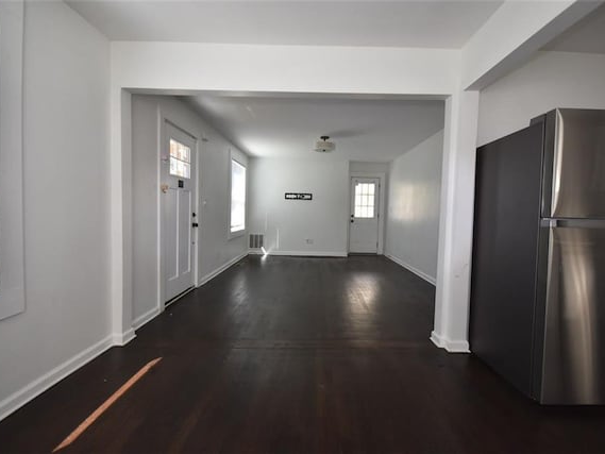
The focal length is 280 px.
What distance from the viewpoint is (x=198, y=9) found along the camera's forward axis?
1.96 metres

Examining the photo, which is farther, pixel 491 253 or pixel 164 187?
pixel 164 187

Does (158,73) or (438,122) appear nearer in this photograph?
(158,73)

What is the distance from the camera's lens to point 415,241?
18.3ft

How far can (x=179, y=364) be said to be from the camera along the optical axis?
2180mm

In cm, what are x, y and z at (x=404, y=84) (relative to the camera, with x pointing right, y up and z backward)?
(88, 122, -237)

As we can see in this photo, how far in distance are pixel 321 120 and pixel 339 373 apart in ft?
11.0

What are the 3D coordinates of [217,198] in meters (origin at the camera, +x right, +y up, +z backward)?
(-1.50, 0.51, -4.99)

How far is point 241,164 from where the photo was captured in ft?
21.3

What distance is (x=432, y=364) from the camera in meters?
2.23

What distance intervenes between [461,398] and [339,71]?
2628mm

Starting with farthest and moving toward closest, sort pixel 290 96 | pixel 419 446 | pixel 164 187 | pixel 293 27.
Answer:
pixel 164 187
pixel 290 96
pixel 293 27
pixel 419 446

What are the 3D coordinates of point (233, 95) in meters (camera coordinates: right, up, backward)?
(-0.62, 1.18, -2.51)

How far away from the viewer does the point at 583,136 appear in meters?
1.62

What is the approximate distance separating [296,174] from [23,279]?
19.6 ft

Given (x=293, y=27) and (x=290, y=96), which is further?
(x=290, y=96)

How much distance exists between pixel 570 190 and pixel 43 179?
327 cm

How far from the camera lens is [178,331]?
2.75 m

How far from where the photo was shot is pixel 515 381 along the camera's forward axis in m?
1.87

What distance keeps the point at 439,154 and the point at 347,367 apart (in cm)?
385

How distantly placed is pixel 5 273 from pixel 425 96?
10.5 ft

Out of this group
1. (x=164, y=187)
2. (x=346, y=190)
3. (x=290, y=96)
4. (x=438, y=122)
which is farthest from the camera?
(x=346, y=190)

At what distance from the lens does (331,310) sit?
3.36 metres
